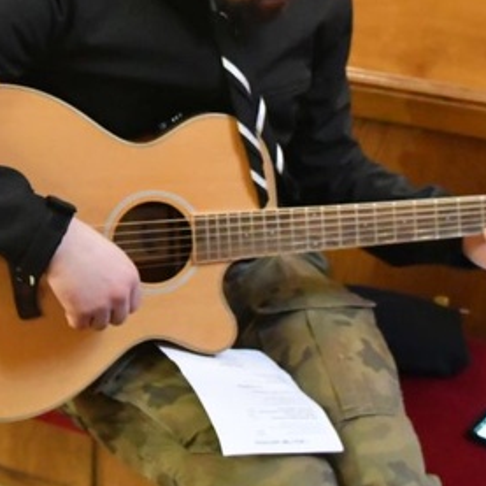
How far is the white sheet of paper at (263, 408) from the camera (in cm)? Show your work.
Edges: (161, 348), (343, 449)
Physical size ≈ 26.2 cm
Size in pixels = √((343 − 161)² + (449 − 348)²) = 208 px
Focal length ≈ 1350 px
Distance = focal length × physical size / size in pixels = 1350 × 26.2 / 208 = 170.0 cm
